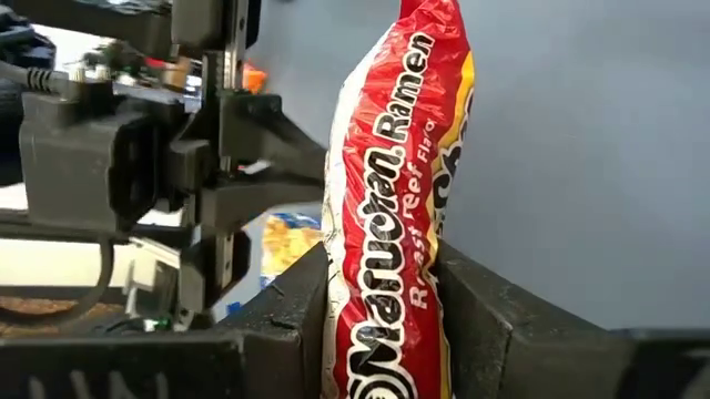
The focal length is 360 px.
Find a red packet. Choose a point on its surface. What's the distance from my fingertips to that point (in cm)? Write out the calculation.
Where the fingertips would meet: at (388, 259), depth ~ 10.9 cm
Red packet: at (399, 200), depth ~ 8.7 cm
Forward = object depth - fingertip depth = 8.7 - 10.9 = -2.2 cm
Right of the fingertips ~ 0.1 cm
Down from the fingertips ~ -1.8 cm
Straight-line distance = sqrt(forward**2 + right**2 + down**2) = sqrt((-2.2)**2 + 0.1**2 + (-1.8)**2) = 2.8 cm
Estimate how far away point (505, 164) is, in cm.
16.7
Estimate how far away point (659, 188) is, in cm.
11.9
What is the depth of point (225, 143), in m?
0.18
